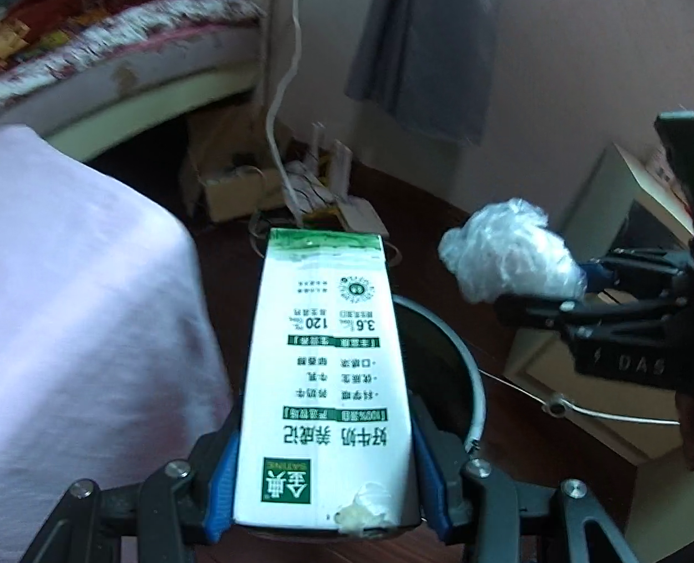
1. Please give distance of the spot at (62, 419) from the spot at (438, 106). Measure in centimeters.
66.7 cm
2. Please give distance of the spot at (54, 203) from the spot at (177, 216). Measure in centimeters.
71.0 cm
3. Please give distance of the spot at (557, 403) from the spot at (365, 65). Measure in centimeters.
71.6 cm
